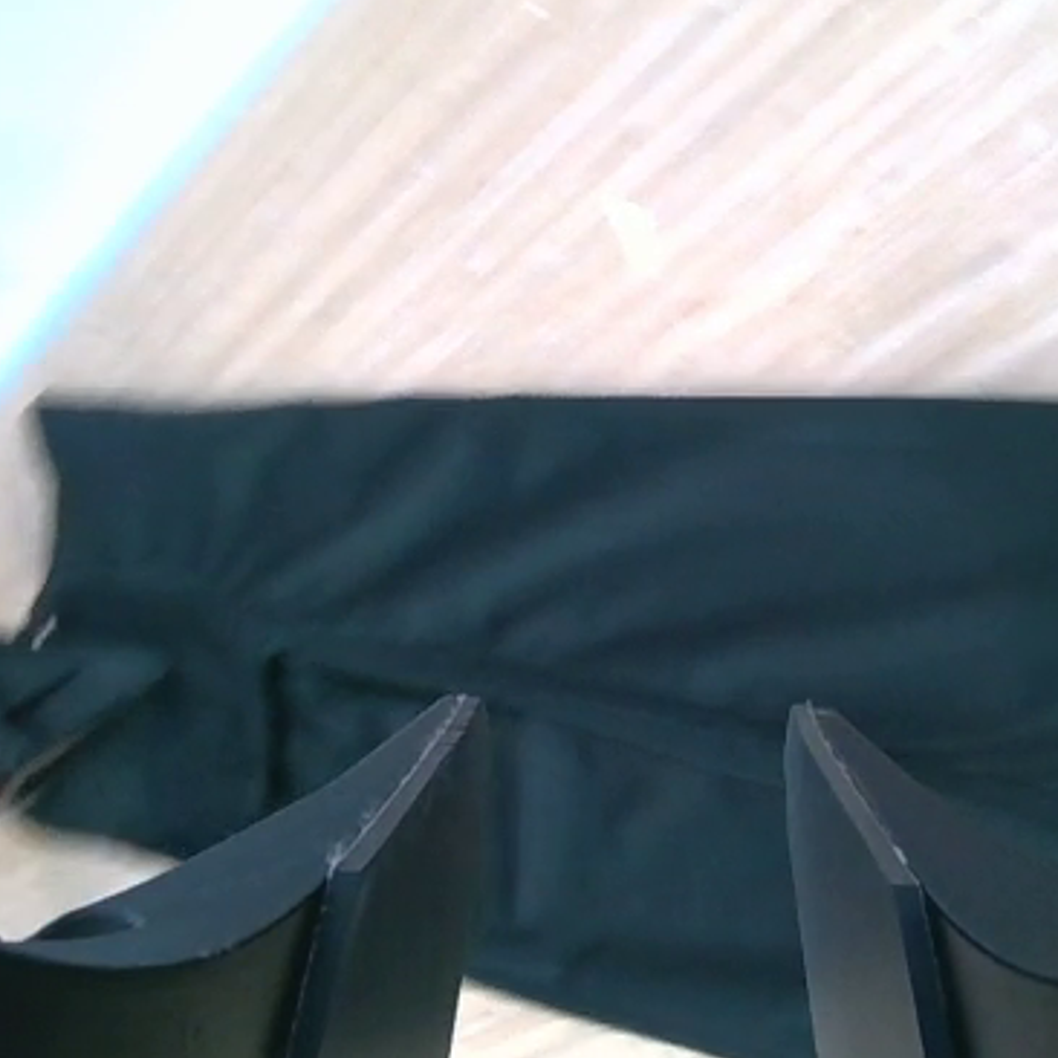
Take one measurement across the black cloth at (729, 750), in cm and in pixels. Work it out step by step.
Actual size ≈ 20.9 cm
Edge pixels: (729, 400), (729, 1056)
Apparent size = 1056 - 400 = 656 px
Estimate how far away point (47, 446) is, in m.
0.568
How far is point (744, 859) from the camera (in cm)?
35.9
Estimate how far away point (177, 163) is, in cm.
52.9
